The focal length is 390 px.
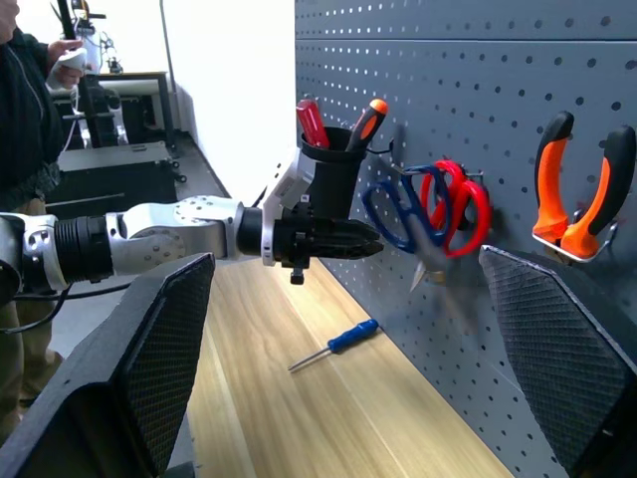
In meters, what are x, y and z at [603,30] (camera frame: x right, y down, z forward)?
(0.182, -0.129, 0.242)

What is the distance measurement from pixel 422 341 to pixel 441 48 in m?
0.342

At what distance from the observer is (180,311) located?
0.079m

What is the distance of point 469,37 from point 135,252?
0.350 m

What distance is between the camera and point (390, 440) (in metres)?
0.422

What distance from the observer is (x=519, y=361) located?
0.284ft

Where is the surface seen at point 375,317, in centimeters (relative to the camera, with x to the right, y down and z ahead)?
(9.8, 12.4, 60.7)

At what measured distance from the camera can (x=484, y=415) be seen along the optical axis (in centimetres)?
42.2

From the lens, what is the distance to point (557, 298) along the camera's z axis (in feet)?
0.240

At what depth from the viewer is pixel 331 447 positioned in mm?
415

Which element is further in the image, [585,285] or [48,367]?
[48,367]

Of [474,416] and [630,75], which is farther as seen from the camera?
[474,416]

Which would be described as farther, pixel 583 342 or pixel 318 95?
pixel 318 95

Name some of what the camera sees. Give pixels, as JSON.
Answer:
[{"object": "person", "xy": [24, 90]}]

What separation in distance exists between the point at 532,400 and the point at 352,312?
1.818ft

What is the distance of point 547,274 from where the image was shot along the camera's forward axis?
77 millimetres

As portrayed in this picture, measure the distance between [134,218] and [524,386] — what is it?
1.135ft

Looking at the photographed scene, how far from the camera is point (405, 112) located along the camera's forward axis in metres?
0.445
